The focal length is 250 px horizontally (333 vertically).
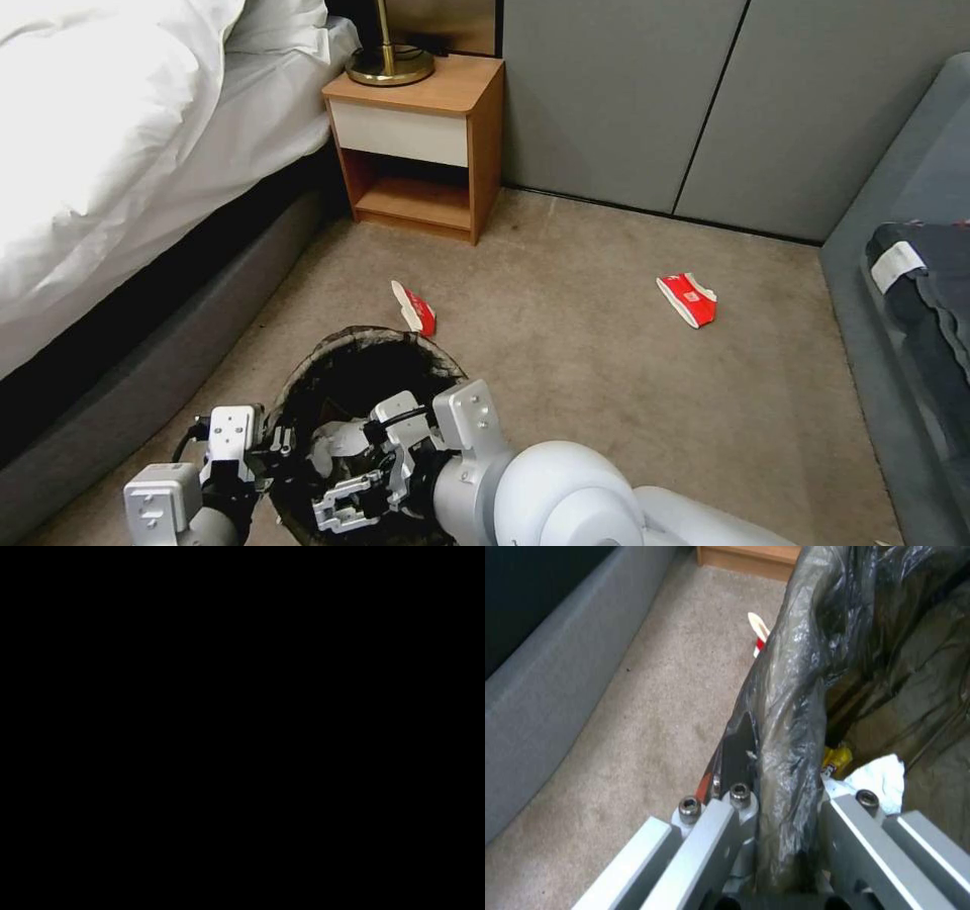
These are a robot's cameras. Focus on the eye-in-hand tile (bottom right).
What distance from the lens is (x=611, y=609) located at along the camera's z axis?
0.583m

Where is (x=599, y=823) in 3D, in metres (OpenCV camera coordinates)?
(-0.260, 0.138, 0.496)

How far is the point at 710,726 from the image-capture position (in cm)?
59.1

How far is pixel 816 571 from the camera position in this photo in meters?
0.126

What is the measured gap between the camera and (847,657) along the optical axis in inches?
5.93

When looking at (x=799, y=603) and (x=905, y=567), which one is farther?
(x=905, y=567)

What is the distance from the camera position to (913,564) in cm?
14.8

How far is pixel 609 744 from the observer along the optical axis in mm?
575

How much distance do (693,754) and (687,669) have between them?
0.202 m

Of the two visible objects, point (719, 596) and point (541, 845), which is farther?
point (719, 596)

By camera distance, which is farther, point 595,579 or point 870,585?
point 595,579

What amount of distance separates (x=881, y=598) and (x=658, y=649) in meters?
0.637

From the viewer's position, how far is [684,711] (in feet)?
2.015

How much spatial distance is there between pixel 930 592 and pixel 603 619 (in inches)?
23.39

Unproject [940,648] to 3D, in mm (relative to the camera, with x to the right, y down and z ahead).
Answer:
(178, -53, 204)

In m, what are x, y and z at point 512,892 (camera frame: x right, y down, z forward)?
(-0.391, 0.216, 0.442)

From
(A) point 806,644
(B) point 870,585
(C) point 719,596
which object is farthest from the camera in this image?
(C) point 719,596

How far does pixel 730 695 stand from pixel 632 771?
27.0 cm

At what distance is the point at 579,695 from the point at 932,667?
0.614 meters

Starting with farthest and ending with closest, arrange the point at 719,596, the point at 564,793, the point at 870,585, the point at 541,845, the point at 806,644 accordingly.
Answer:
1. the point at 719,596
2. the point at 564,793
3. the point at 541,845
4. the point at 870,585
5. the point at 806,644

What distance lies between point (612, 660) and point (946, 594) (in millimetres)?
653

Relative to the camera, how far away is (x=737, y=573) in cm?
86.6

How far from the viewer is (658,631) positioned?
74.4cm
